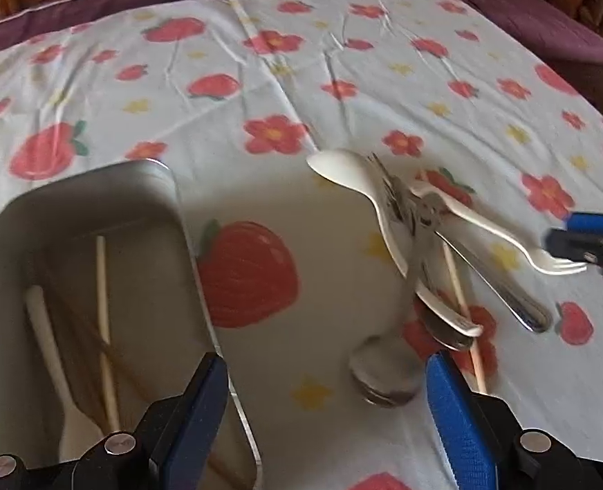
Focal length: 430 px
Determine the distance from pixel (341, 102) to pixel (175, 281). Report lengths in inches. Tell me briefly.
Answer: They're about 9.1 in apart.
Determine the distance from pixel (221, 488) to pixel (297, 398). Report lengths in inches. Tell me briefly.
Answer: They're about 2.5 in apart.
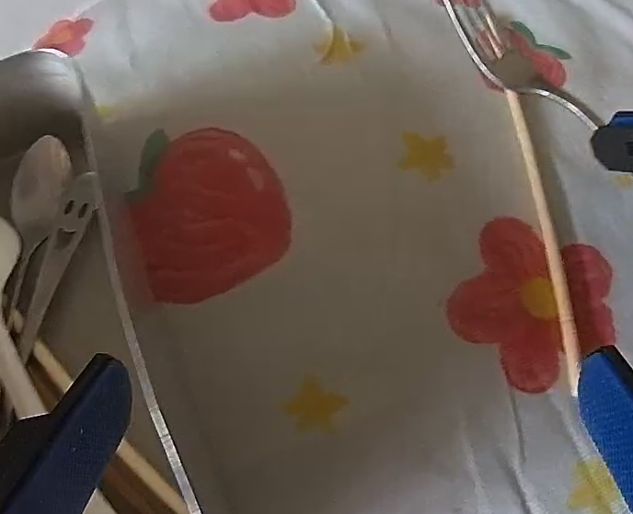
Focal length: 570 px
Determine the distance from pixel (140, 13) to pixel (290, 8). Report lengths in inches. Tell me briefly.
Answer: They're about 3.3 in apart.
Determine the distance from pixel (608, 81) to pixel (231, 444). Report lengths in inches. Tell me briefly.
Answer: They're about 9.4 in apart.
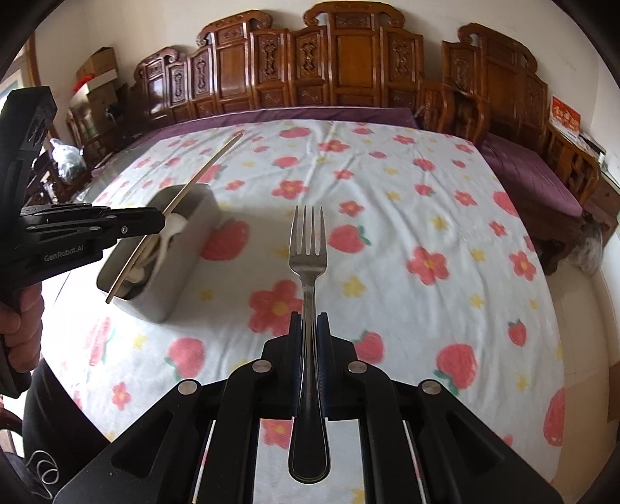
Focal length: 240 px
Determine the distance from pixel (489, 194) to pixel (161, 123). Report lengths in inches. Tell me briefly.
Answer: They're about 77.4 in apart.
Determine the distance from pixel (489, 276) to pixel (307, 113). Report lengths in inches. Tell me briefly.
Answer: They're about 41.3 in apart.
